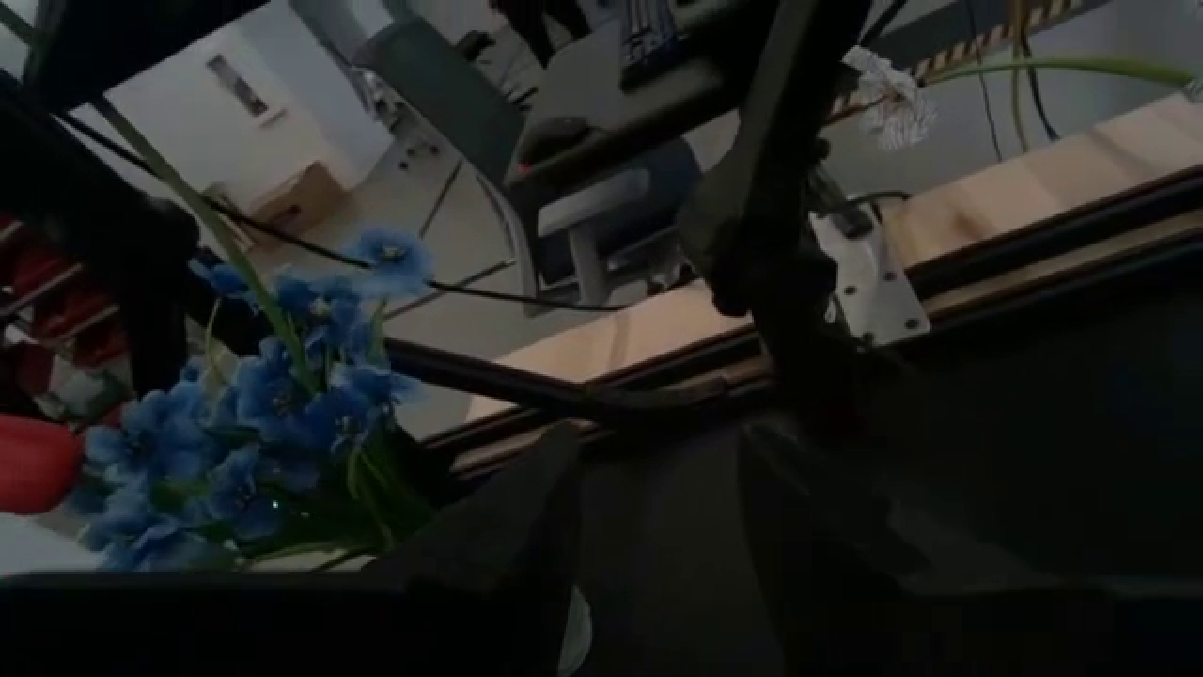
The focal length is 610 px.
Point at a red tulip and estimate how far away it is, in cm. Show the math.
Pixel: (40, 444)
Edges: (41, 422), (41, 512)
Span in pixels = 512 - 422 = 90 px
True span ≈ 3.1 cm
Distance = focal length × true span / span in pixels = 610 × 3.1 / 90 = 21.0 cm
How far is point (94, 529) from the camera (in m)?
0.202
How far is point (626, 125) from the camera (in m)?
0.839
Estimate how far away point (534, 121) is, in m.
0.969
